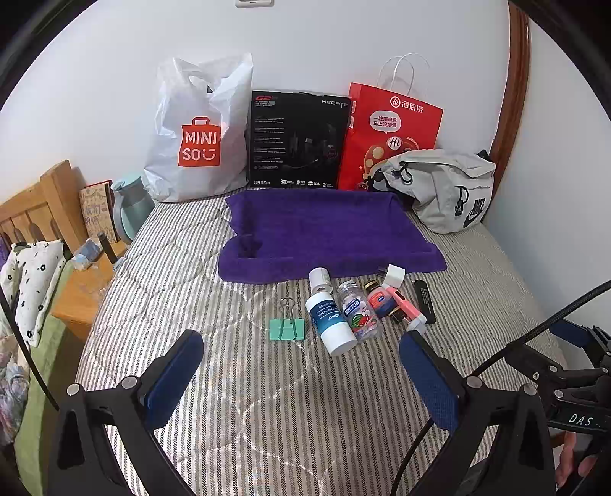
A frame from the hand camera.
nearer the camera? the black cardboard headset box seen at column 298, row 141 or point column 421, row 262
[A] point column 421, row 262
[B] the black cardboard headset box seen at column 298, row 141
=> [A] point column 421, row 262
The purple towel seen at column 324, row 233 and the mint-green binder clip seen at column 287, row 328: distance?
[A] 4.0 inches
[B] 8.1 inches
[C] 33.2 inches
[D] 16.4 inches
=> [B] 8.1 inches
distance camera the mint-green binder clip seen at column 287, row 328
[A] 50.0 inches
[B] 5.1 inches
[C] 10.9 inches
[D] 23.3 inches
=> [C] 10.9 inches
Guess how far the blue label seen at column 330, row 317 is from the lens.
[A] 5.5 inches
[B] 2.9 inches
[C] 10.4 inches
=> [C] 10.4 inches
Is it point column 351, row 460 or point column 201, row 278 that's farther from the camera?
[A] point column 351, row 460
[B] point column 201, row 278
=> [B] point column 201, row 278
